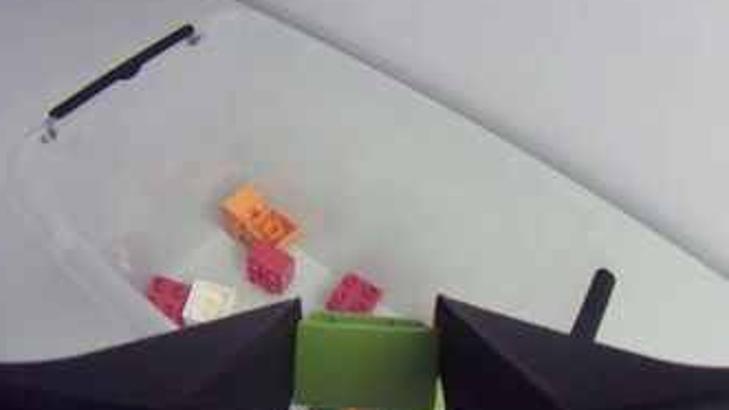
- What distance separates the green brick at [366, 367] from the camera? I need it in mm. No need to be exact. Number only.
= 103
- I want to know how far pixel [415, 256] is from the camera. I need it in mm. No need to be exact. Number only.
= 339
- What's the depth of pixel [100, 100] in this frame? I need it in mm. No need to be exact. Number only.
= 247
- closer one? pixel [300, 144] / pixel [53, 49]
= pixel [300, 144]
